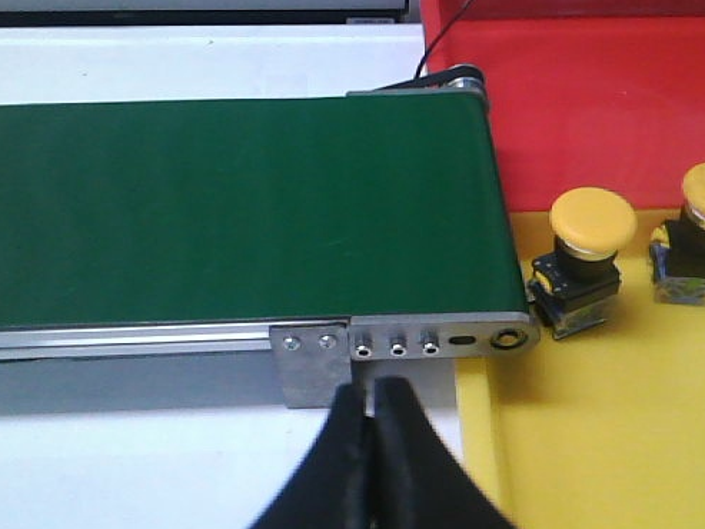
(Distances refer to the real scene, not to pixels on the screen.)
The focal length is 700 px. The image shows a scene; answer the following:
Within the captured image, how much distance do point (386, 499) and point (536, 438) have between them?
10.32 inches

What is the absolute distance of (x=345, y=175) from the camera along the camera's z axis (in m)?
0.348

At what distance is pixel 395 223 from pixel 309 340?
7.0cm

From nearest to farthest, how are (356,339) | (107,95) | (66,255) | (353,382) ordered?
(356,339) → (66,255) → (353,382) → (107,95)

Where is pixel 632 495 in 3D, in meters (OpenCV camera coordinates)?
(0.123, 0.101, 0.311)

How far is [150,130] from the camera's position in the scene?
0.373 m

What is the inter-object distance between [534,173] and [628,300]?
10.6 cm

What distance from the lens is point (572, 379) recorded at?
1.145ft

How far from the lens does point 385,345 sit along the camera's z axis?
300 millimetres

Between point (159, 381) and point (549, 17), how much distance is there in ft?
1.319

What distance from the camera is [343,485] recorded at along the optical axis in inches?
3.24

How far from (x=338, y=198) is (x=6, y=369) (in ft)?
0.625

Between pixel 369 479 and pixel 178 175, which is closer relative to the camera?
pixel 369 479

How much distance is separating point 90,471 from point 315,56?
1.107ft

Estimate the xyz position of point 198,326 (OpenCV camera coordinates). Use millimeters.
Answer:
(-64, 26, 296)

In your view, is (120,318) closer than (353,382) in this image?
Yes

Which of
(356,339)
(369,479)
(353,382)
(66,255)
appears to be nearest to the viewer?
(369,479)

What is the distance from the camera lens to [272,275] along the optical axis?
1.017 ft

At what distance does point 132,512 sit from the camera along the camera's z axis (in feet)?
1.045

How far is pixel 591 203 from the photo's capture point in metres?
0.320

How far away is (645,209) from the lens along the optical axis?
1.245 feet

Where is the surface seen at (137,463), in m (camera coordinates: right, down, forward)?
(-0.099, 0.092, 0.332)
